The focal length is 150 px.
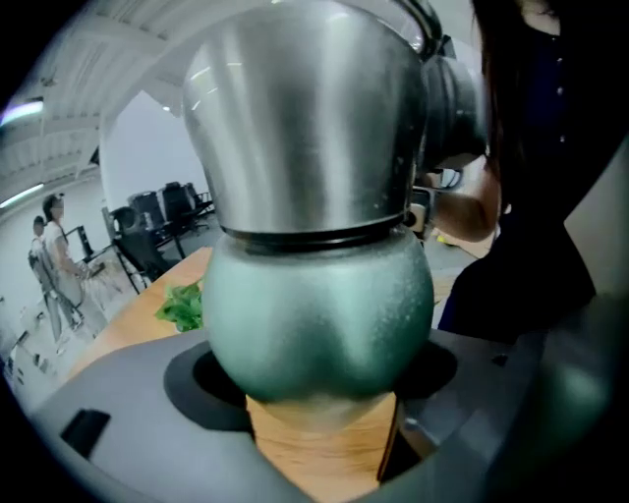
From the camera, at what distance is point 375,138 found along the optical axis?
32mm

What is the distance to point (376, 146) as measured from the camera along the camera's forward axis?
0.111 ft

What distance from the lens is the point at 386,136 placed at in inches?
1.29

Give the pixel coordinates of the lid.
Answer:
(304, 119)
